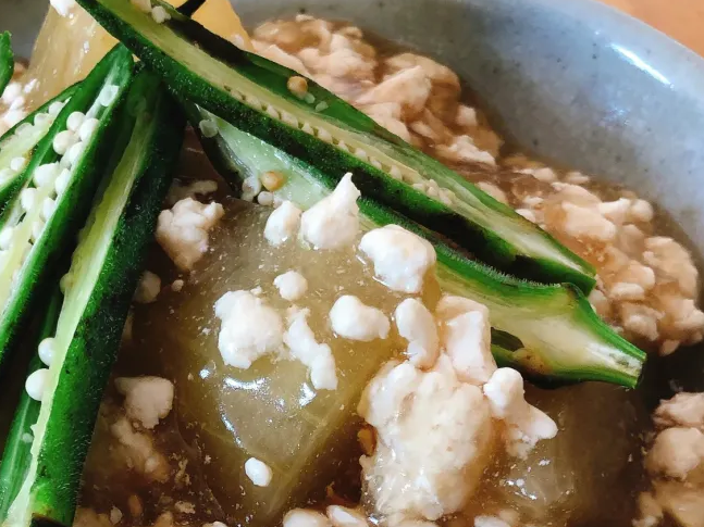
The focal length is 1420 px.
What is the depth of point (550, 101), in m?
0.220
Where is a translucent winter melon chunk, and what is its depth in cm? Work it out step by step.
Position in the image: (271, 381)
Opposite edges: (248, 205), (278, 518)
Size in the image = √((278 - 248)² + (518 - 205)²) = 314 px
True size ≈ 3.6 cm
Depth = focal length · true size / size in the image = 1420 · 3.6 / 314 = 16.3 cm
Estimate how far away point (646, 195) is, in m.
0.212
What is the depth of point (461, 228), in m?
0.175
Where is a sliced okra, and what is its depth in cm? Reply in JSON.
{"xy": [311, 122], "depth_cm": 17.3}
